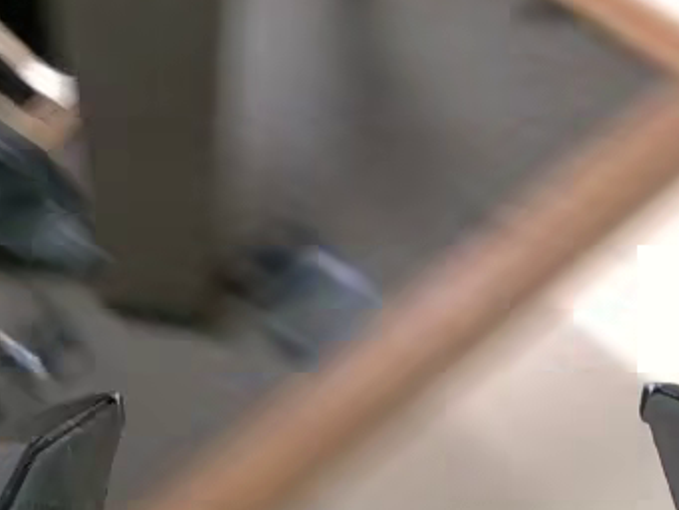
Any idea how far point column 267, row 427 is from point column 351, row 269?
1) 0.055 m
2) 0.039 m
2
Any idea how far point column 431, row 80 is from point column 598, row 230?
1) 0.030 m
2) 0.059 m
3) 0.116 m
2
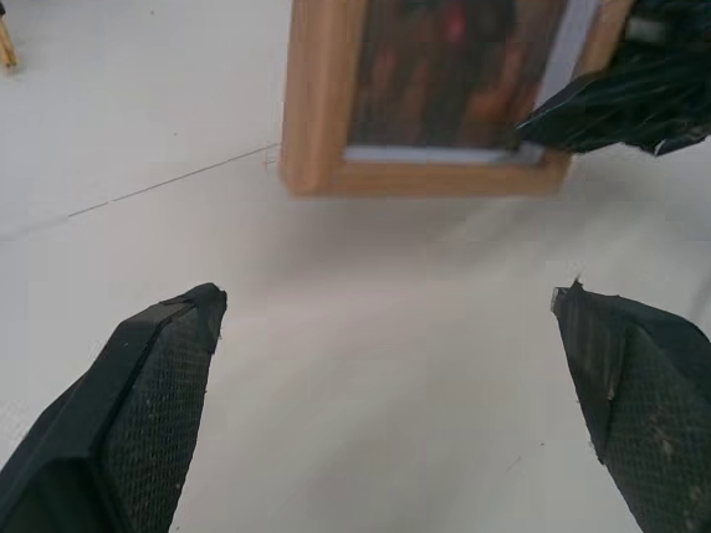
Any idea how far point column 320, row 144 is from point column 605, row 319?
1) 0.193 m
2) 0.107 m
2
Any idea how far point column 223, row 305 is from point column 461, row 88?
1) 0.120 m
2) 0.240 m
1
